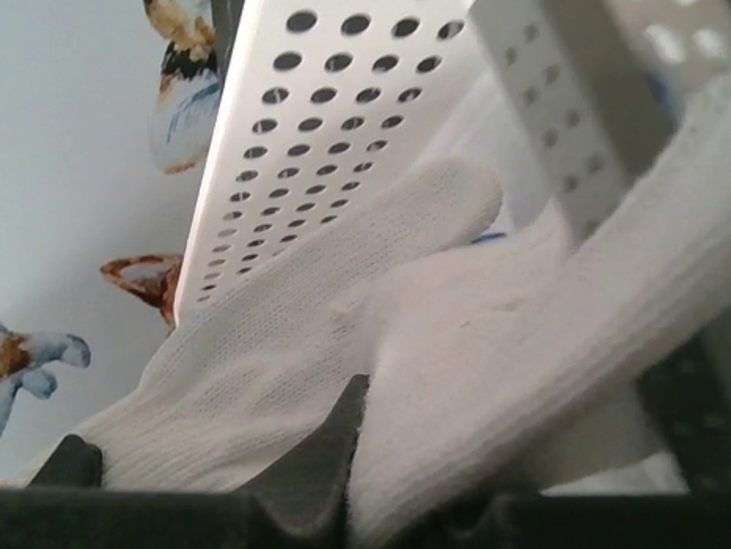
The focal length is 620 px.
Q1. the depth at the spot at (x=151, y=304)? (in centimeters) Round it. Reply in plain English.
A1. The spot at (x=151, y=304) sits 56 centimeters from the camera.

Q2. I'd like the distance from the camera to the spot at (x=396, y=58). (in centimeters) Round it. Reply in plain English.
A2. The spot at (x=396, y=58) appears at a camera distance of 19 centimeters.

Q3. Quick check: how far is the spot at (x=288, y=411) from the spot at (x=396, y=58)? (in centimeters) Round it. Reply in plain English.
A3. Measured in 3D, the distance from the spot at (x=288, y=411) to the spot at (x=396, y=58) is 11 centimeters.

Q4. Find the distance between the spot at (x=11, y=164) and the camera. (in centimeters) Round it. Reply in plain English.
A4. Measured from the camera, the spot at (x=11, y=164) is 48 centimeters away.

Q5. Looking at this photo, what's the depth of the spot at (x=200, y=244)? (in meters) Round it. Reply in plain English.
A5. Measured from the camera, the spot at (x=200, y=244) is 0.27 meters away.

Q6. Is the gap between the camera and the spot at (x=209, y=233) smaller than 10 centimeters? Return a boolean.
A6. false

